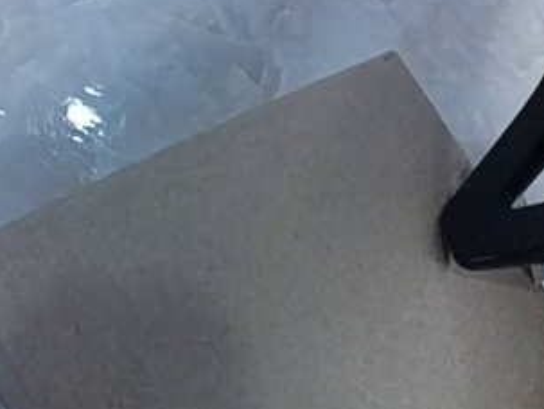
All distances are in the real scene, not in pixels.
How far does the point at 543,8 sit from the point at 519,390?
25.1 centimetres

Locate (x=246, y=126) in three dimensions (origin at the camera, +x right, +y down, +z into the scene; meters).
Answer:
(-0.005, -0.015, 0.122)

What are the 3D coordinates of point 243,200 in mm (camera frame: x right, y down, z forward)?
(-5, -1, 116)

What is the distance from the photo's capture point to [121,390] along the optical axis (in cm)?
9.4

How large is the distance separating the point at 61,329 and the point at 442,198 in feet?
0.286

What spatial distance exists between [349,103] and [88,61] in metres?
0.086

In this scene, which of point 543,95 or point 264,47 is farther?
point 264,47

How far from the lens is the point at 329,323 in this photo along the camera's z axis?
0.376 feet

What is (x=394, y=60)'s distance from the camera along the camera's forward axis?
149mm

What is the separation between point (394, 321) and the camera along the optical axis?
12.1 centimetres

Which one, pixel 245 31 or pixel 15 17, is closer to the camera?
pixel 15 17

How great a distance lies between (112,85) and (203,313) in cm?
10.1

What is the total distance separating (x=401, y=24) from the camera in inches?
9.82

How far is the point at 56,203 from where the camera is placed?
10.0 centimetres

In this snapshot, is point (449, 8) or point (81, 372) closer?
point (81, 372)

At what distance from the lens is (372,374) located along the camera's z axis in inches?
4.53

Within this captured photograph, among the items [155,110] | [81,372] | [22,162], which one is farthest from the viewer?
[155,110]

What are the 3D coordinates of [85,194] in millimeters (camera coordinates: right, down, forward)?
(-31, -2, 102)

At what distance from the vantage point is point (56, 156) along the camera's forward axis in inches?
6.55

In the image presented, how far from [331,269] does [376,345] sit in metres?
0.017

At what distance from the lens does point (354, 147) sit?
0.434 ft

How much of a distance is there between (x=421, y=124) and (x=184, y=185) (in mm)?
62

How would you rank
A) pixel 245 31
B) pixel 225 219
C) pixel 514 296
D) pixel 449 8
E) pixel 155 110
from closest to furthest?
1. pixel 225 219
2. pixel 514 296
3. pixel 155 110
4. pixel 245 31
5. pixel 449 8
